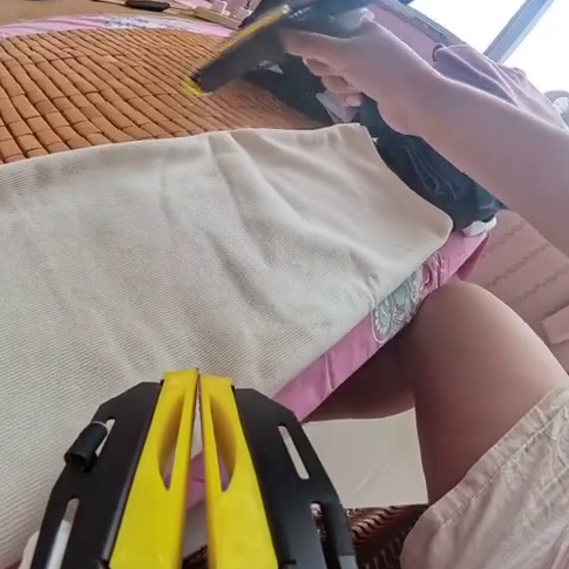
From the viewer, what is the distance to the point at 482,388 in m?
0.368

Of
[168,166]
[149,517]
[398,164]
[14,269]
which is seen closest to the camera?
[149,517]

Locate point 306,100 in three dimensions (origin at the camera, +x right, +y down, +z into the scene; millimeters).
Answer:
(67, -420, 722)

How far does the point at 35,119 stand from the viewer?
14.50 inches

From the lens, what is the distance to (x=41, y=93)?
0.411m

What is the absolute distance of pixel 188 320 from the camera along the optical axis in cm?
25.2

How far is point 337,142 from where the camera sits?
1.930ft

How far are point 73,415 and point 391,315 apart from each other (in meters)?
0.422

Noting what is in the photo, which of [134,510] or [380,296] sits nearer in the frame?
[134,510]

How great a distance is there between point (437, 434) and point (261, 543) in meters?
0.404

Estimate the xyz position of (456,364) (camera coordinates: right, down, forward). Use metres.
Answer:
(0.244, 0.095, 0.429)

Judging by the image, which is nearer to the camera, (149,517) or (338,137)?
(149,517)

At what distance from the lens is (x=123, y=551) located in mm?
45

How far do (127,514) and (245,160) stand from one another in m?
0.424

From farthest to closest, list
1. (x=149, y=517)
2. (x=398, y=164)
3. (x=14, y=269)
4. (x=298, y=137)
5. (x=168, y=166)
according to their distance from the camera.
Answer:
1. (x=398, y=164)
2. (x=298, y=137)
3. (x=168, y=166)
4. (x=14, y=269)
5. (x=149, y=517)

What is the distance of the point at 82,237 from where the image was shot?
24.6 cm

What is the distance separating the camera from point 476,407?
0.354m

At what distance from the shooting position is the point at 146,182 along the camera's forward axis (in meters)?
0.319

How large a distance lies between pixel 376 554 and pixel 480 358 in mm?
289

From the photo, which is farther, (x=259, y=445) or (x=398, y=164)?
(x=398, y=164)

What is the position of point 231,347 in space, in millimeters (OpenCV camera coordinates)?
(-41, 50, 257)

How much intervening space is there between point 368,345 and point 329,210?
18.3 cm

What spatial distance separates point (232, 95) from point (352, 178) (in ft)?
1.034
